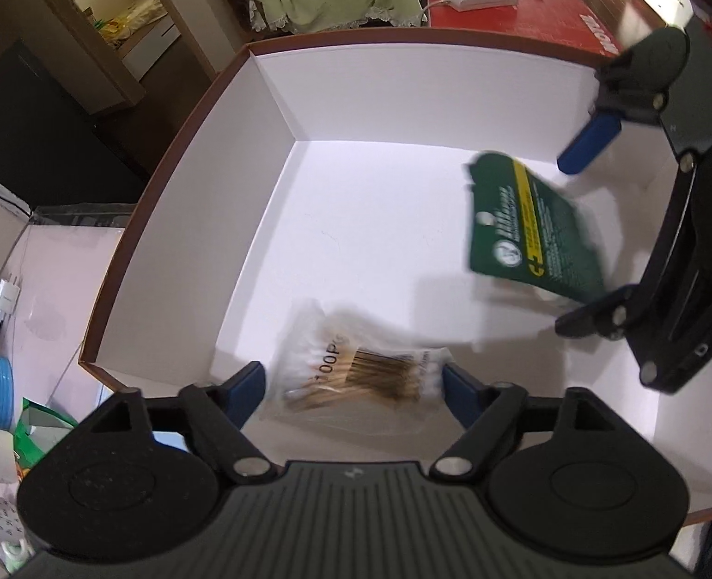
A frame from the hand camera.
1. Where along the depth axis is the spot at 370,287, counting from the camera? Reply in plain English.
It's 240 mm away.
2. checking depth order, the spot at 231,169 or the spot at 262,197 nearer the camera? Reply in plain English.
The spot at 231,169 is closest.
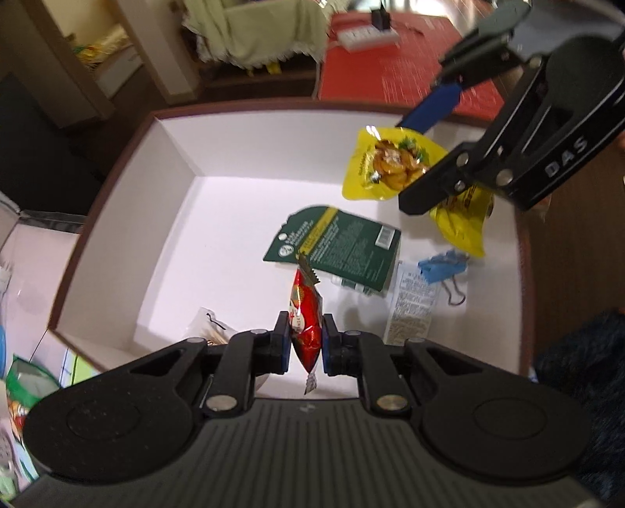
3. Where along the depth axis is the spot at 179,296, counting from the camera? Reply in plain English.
It's 289 mm away.
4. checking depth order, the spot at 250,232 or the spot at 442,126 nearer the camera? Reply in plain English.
The spot at 442,126 is closest.
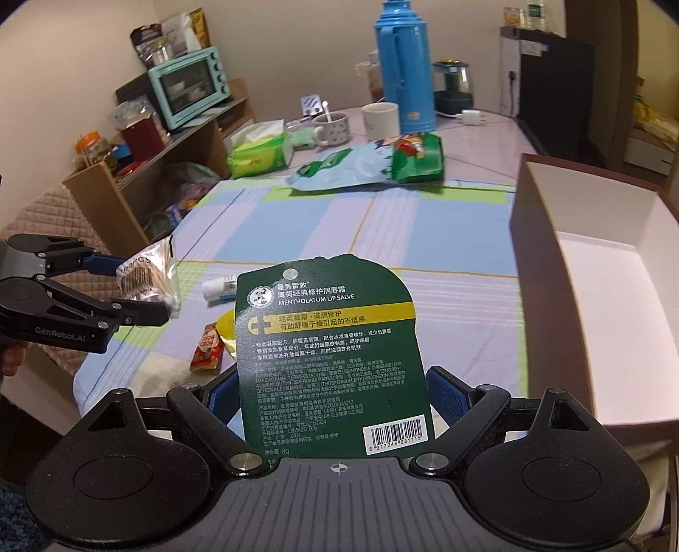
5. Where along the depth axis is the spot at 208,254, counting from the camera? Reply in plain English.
It's 493 mm away.
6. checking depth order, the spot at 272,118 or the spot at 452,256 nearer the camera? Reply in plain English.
The spot at 452,256 is closest.
